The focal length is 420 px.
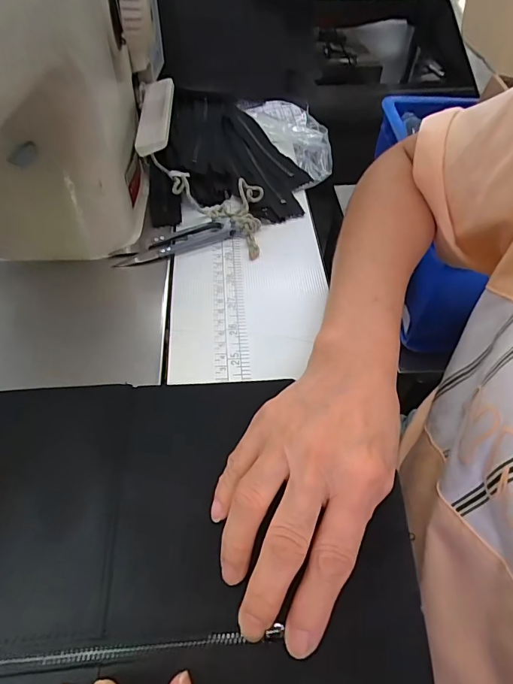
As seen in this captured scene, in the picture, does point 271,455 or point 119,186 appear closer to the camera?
point 271,455

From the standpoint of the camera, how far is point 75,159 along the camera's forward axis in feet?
0.916

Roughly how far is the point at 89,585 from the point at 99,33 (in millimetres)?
335

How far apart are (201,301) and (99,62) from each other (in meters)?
0.178

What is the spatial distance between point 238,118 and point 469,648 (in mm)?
500

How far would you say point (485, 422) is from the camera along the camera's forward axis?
0.224m

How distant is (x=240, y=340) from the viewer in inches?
11.45

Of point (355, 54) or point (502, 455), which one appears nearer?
point (502, 455)

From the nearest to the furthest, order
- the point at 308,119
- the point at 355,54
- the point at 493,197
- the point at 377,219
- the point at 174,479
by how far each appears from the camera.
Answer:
the point at 174,479 → the point at 493,197 → the point at 377,219 → the point at 308,119 → the point at 355,54

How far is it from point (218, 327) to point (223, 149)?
0.734 feet

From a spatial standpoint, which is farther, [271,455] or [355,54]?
[355,54]

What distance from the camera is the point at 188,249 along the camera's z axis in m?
0.343

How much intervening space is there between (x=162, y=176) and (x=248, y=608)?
34.5cm

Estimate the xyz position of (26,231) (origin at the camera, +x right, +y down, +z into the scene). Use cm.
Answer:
(-16.8, -8.1, 31.0)

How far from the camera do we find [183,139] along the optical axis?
0.418 m

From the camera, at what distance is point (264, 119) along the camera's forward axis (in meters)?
0.461

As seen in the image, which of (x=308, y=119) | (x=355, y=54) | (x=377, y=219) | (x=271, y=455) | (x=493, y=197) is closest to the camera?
(x=271, y=455)

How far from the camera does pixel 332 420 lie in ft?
0.659

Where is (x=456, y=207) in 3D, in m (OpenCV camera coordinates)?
(0.138, -0.093, 0.291)

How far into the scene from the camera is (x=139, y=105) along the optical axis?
0.377 m

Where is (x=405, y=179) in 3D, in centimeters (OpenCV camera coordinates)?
(10.8, -11.8, 30.8)

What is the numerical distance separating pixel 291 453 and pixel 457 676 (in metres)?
0.207

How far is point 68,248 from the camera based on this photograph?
0.326m
